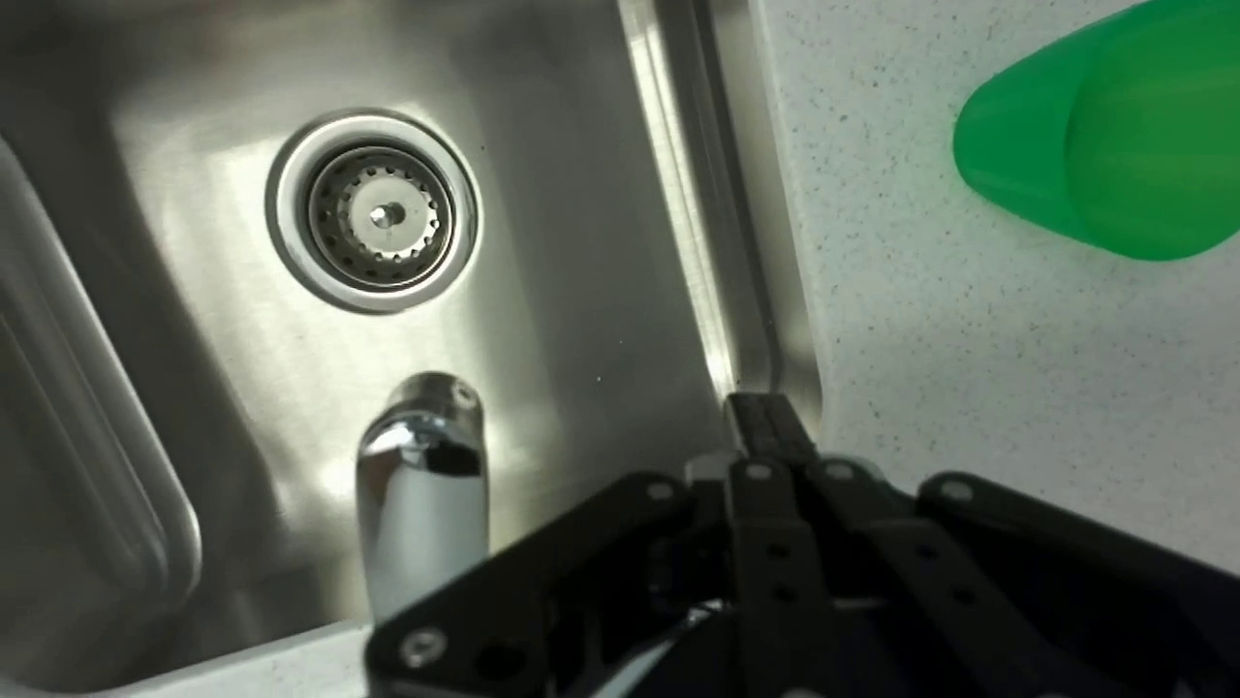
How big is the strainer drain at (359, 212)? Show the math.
Physical span ≈ 11.4 cm
Edges: (271, 212), (474, 212)
Apparent span = 474 − 271 = 203 px
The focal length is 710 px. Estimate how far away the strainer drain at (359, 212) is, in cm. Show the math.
Depth = focal length × physical span / apparent span = 710 × 11.4 / 203 = 39.9 cm
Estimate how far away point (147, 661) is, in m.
0.35
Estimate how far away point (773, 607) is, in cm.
8.6
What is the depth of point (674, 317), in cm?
43.8
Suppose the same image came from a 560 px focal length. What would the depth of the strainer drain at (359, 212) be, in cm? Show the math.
Depth = focal length × physical span / apparent span = 560 × 11.4 / 203 = 31.4 cm
